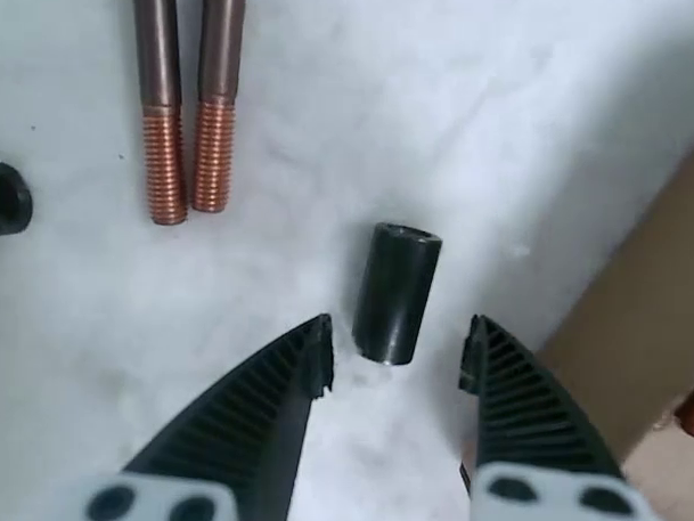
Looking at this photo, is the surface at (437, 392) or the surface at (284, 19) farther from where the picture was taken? surface at (437, 392)
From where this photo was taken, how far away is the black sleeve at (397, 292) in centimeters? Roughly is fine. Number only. 14
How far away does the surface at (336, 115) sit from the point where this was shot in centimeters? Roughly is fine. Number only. 14
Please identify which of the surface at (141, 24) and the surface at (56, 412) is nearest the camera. surface at (141, 24)
